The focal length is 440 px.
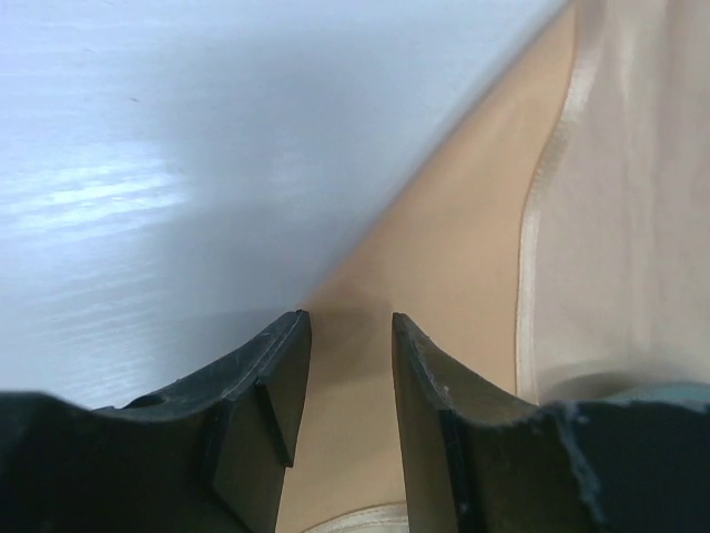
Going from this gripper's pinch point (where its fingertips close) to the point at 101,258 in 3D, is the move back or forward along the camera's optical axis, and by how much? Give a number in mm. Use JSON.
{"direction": "back", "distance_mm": 21}

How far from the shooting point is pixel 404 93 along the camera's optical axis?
5.69 inches

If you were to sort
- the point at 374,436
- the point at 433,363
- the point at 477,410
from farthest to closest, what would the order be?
the point at 374,436 → the point at 433,363 → the point at 477,410

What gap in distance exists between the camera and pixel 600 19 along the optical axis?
159 mm

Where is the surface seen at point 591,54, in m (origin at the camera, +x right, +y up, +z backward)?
(0.087, 0.081, -0.161)

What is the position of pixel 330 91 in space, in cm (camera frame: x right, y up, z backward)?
(-0.9, 5.7, -13.7)

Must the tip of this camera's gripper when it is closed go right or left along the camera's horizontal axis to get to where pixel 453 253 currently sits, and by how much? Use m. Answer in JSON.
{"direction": "right", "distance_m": 0.039}

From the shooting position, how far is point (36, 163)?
0.119 meters

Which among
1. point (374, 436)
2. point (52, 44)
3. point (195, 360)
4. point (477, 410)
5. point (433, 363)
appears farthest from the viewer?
point (374, 436)

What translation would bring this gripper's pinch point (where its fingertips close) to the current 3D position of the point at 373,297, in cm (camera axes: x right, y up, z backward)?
(0.9, 0.7, -0.5)

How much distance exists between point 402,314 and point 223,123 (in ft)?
0.270

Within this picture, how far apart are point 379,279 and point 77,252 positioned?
95mm

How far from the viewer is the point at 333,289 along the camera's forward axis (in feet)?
0.493

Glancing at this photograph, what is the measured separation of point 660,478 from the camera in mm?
30

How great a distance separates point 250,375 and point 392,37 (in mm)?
115

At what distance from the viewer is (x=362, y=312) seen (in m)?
0.155

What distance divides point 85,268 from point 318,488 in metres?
0.112

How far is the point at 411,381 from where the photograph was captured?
0.299 feet

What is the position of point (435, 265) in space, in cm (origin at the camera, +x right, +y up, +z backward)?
(2.8, 0.2, -15.9)

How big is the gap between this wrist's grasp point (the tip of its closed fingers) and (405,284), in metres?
0.025

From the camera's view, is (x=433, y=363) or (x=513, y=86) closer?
(x=433, y=363)

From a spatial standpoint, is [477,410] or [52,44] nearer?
[477,410]

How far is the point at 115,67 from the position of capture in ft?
0.393

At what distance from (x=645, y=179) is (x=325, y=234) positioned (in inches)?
5.46

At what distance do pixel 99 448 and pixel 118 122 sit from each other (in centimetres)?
10.9

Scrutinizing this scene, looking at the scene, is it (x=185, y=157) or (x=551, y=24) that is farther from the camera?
(x=551, y=24)

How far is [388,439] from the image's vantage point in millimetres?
169
